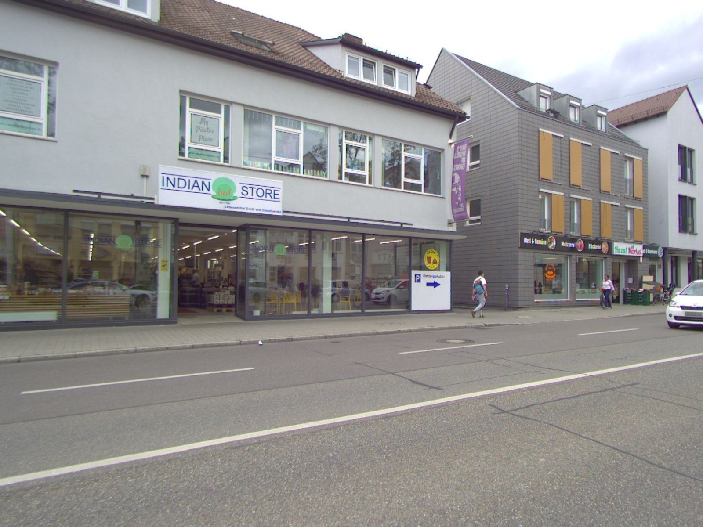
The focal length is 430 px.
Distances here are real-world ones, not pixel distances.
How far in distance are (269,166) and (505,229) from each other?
11.9 m

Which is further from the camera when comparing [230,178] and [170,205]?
[230,178]

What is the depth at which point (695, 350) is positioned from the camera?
8244 millimetres

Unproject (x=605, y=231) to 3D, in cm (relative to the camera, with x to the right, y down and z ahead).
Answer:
(1383, -166, 2380)

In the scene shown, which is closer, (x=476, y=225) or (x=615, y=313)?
(x=615, y=313)

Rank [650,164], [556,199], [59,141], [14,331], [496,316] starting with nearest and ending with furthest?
[14,331] < [59,141] < [496,316] < [556,199] < [650,164]

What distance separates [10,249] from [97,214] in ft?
28.5

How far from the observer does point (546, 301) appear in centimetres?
2113

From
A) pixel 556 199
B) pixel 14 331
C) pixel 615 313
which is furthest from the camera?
pixel 556 199

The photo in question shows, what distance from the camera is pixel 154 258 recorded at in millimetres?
12559

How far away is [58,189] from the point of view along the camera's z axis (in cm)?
1092

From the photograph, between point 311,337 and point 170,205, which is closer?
point 311,337

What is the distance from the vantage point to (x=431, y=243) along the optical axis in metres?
18.6

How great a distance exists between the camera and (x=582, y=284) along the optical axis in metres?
24.4

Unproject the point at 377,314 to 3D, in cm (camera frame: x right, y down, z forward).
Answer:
(91, 174, 1538)

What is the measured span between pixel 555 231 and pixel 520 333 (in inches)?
483

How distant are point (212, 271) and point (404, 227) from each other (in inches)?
868

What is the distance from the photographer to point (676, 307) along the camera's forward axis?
13.1m

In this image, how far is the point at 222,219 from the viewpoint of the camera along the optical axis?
538 inches

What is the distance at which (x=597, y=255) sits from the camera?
24.0 m

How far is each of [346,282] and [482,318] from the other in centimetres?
748

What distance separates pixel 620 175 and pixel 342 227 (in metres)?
18.6

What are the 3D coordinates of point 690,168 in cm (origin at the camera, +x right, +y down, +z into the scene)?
(2295, -619, 2971)
